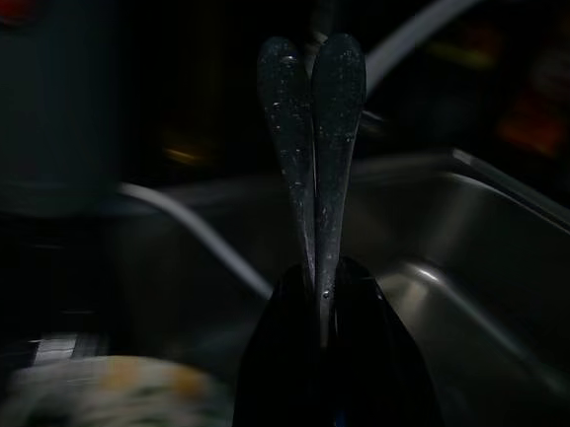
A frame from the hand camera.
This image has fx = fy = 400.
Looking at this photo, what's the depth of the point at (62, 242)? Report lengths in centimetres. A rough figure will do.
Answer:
27 cm
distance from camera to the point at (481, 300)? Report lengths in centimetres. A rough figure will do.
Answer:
56 cm
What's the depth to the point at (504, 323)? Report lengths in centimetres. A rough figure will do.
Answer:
54 cm
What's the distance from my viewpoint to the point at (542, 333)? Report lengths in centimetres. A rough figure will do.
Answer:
50 cm
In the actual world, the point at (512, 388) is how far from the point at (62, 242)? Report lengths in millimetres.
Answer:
524 mm
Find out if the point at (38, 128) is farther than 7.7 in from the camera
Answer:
Yes
